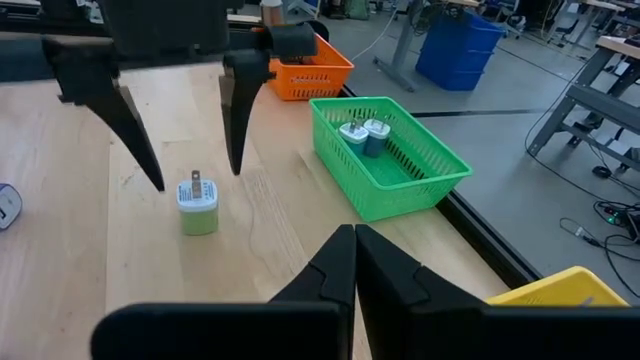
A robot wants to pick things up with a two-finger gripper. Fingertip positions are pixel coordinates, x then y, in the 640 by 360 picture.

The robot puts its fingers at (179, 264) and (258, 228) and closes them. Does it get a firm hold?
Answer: No

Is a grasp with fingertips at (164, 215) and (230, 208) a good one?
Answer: Yes

